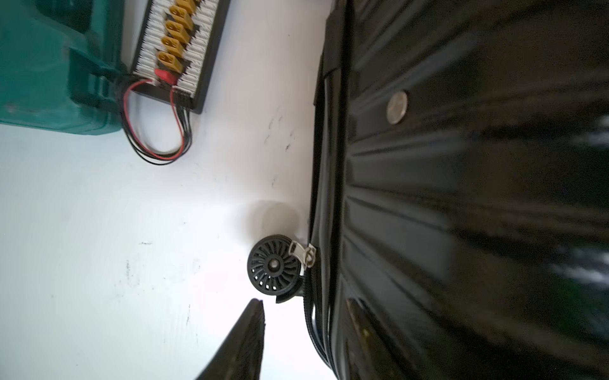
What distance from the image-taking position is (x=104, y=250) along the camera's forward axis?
0.746 ft

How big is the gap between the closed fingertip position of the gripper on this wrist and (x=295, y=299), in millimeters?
172

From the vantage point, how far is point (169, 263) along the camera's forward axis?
235mm

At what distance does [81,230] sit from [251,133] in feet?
0.663

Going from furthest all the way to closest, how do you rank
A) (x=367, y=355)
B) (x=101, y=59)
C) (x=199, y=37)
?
(x=199, y=37)
(x=101, y=59)
(x=367, y=355)

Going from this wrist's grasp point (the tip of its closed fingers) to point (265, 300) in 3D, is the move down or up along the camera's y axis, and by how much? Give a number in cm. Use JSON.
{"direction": "down", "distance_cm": 7.1}

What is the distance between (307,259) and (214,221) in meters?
0.123

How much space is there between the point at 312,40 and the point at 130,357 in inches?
15.35

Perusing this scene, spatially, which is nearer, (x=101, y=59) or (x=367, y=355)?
(x=367, y=355)

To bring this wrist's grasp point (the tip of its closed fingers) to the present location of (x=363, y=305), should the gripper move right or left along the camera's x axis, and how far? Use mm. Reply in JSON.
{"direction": "right", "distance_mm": 28}

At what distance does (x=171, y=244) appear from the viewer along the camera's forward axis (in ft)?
0.766

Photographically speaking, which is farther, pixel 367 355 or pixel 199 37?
pixel 199 37

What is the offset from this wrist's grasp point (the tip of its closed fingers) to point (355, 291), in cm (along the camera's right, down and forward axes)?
(2.7, 0.1, 1.7)

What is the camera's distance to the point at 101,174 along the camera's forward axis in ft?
0.728

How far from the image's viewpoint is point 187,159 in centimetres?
23.0

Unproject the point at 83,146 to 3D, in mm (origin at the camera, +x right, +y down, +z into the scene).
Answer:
(-227, -41, 219)

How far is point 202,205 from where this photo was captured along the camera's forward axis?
234mm

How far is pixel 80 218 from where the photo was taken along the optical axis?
22.3 cm

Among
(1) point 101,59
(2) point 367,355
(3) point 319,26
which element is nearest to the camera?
(2) point 367,355

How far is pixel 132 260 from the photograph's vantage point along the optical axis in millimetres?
231

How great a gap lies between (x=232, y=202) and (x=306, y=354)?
0.633 feet

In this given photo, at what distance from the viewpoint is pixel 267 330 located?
25.0cm

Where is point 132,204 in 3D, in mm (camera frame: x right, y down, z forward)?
(-182, 15, 227)

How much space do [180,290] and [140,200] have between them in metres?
0.102

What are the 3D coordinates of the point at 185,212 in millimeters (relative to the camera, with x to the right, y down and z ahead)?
(-129, 24, 233)
